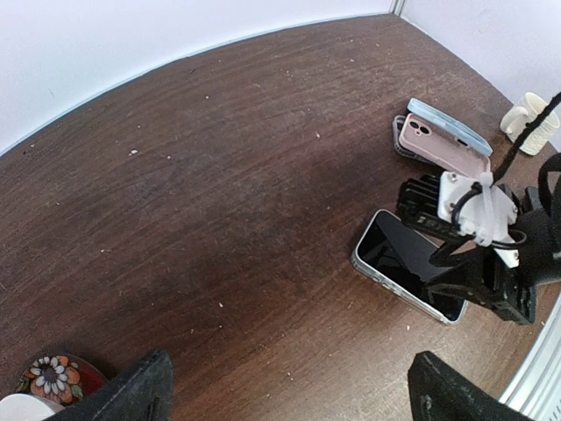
Question: to reach the pink phone at <422, 138> the gripper should move how much each direction in its frame
Measure in cm. Tell me briefly.
Answer: Should be 19.1 cm right, 3.4 cm up and 34.2 cm forward.

Question: After going 56 cm forward, am I still short of the light blue case at <417, 107>?
Answer: no

Question: hmm, the light blue case at <417, 107>... left of my hand or right? Answer in a sentence.
Answer: It's right for the light blue case at <417, 107>.

Question: Where does the light blue case at <417, 107> lie vertically with respect to the gripper's line of approach, according to the wrist camera, in cm? Tell me briefly.
Answer: Target offset 7.8 cm up.

